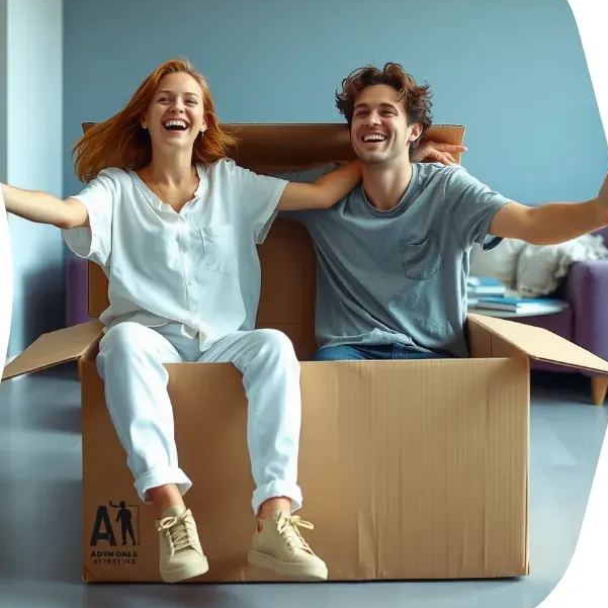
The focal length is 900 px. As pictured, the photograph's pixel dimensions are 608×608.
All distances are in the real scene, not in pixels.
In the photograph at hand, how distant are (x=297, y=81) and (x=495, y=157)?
0.91 meters

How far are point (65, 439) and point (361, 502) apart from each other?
37.4 inches

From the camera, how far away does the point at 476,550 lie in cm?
126

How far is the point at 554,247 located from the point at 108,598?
1829 mm

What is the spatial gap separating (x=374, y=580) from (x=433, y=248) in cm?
55

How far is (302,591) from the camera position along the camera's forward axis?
1218 millimetres

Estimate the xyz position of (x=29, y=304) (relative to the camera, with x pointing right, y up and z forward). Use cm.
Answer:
(-81, 0, 264)

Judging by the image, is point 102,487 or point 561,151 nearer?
point 102,487

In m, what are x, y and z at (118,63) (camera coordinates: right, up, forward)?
(-0.48, 0.63, 2.33)

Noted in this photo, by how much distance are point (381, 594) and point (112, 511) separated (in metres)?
0.38

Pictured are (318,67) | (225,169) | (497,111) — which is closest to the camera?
(225,169)

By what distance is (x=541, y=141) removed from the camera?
2.98 meters

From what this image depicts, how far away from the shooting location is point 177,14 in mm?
1927

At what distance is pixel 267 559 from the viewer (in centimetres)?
113

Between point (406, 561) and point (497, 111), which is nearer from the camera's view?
point (406, 561)

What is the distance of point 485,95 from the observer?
2.86 meters

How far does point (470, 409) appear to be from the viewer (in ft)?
4.06

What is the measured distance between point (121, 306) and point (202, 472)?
322 mm

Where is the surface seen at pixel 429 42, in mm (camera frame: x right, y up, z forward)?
(304, 633, 2174)

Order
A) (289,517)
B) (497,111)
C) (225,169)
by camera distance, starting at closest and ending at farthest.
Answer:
(289,517), (225,169), (497,111)

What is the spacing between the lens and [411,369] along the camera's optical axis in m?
1.22

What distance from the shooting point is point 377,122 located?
1458 millimetres
